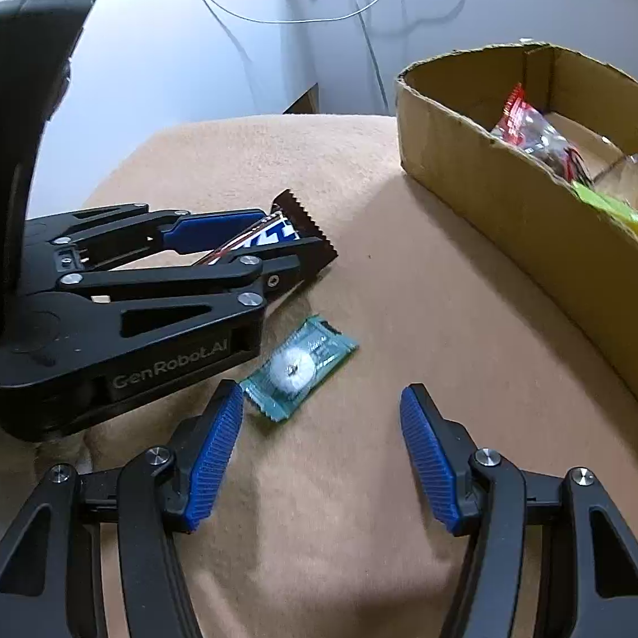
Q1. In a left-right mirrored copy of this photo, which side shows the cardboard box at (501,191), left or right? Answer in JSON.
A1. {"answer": "left"}

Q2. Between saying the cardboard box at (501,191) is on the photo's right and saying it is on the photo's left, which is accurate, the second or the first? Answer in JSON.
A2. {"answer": "the first"}

